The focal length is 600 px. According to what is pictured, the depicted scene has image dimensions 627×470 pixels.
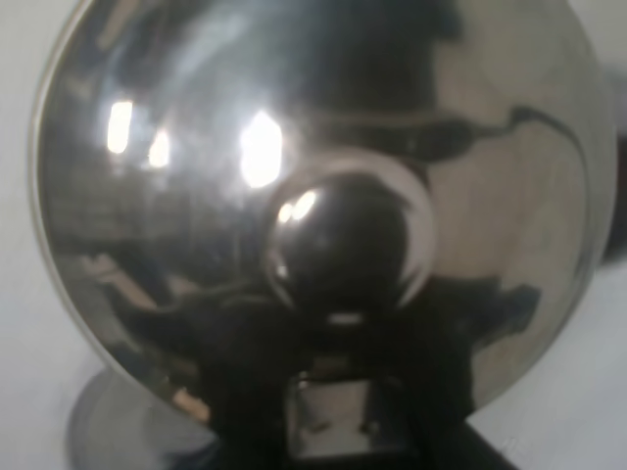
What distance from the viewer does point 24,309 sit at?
0.22 meters

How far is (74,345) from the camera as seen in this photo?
0.23 metres

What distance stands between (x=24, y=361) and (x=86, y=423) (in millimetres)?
38

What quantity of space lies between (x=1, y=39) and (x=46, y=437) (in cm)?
15.1

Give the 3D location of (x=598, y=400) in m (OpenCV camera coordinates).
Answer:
(0.159, 0.093, 0.340)

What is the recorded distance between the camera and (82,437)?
0.25 m

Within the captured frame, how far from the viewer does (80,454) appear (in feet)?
0.82

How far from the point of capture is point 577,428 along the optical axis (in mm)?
341

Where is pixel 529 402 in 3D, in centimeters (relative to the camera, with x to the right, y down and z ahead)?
(11.4, 8.9, 32.1)

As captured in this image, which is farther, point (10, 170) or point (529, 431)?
point (529, 431)

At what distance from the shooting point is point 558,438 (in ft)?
1.11

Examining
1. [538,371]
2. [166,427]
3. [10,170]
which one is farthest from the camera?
[538,371]

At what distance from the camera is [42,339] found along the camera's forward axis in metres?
0.23

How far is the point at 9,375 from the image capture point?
227 millimetres

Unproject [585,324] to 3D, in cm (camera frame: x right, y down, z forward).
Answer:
(14.2, 4.6, 31.6)

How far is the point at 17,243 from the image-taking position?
0.21 metres

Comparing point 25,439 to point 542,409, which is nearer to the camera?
point 25,439

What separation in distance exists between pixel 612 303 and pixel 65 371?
10.56 inches

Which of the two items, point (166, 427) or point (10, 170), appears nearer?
point (10, 170)

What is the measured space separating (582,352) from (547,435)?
0.05m

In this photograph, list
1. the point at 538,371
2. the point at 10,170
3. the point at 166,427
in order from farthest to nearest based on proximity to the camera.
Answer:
1. the point at 538,371
2. the point at 166,427
3. the point at 10,170

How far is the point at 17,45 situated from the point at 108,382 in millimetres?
132
